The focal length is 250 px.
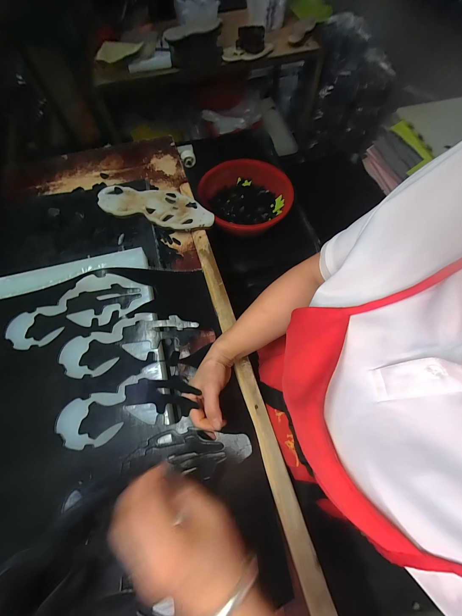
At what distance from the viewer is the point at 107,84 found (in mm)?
1064

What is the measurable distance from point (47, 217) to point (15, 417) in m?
0.441

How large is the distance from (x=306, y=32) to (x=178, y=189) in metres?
1.339

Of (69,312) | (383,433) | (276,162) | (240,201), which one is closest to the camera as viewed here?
(383,433)

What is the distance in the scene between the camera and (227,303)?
0.503 meters

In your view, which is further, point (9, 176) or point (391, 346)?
point (9, 176)

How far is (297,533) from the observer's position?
358 millimetres

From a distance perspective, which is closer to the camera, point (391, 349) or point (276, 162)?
point (391, 349)

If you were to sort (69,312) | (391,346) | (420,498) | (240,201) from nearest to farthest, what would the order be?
(420,498)
(391,346)
(69,312)
(240,201)

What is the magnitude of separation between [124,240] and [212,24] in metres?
1.199

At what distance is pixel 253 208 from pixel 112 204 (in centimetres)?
69.8

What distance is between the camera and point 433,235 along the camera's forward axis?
215 mm

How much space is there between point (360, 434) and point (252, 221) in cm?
103.0

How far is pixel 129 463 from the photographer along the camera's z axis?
0.359 metres

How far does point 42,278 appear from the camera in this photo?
473mm

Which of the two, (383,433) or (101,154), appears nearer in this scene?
(383,433)

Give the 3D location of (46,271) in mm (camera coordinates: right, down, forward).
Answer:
(-359, -71, 482)

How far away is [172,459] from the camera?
36.2 cm

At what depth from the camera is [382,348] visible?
219 mm

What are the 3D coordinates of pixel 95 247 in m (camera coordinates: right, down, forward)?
(-0.305, -0.136, 0.558)

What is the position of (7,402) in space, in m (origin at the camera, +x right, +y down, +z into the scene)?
(-0.348, 0.147, 0.385)

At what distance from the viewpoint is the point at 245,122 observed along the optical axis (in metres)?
1.623

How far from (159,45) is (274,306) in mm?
1433
